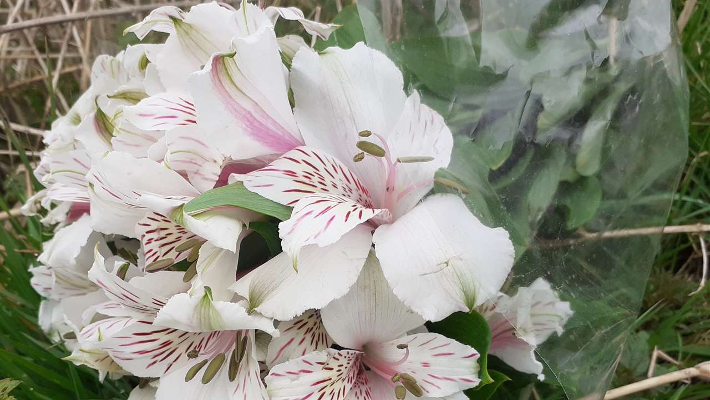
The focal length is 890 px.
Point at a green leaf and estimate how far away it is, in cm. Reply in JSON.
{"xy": [238, 201], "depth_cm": 30.3}
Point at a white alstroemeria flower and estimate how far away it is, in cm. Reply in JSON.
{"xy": [375, 185], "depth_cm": 32.2}
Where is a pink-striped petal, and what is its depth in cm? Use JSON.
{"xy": [246, 99], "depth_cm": 31.4}
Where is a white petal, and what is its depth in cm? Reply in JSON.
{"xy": [313, 197], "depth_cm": 30.1}
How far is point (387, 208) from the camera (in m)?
0.322
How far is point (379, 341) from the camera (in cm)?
32.9
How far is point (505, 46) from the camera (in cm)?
31.8
